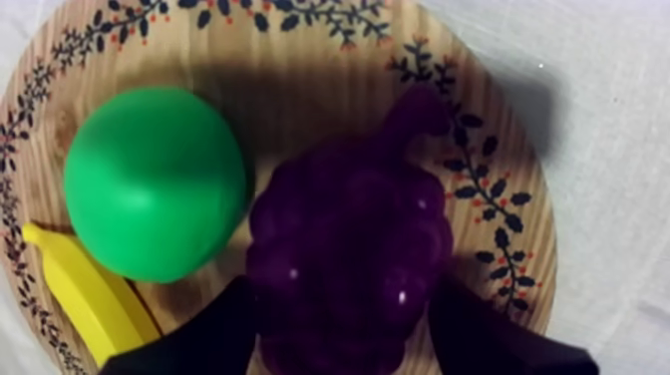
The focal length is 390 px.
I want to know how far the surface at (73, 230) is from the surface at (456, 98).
about 20.6 cm
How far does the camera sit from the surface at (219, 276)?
about 17.7 cm
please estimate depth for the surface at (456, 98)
about 13.4 cm
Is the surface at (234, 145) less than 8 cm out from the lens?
no
